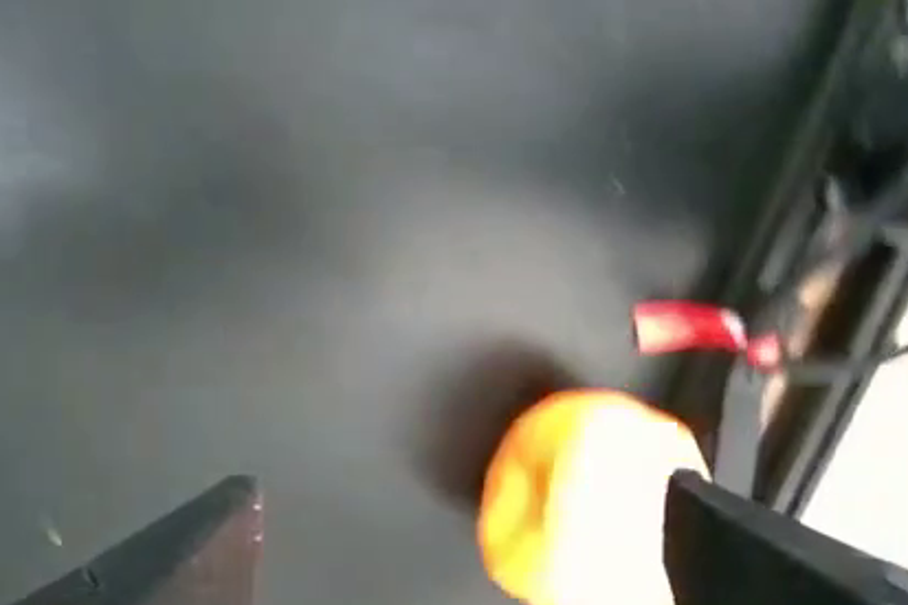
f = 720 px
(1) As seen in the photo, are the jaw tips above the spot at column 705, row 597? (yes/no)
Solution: yes
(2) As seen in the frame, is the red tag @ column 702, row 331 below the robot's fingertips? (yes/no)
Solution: no
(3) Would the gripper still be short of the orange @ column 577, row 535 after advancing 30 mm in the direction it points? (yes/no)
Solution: yes
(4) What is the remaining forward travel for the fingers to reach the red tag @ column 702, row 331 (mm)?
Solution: 145 mm
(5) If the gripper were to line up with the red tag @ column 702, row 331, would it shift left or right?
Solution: right
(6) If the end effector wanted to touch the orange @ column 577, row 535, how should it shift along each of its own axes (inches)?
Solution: right by 1.5 in, down by 2.2 in and forward by 3.2 in
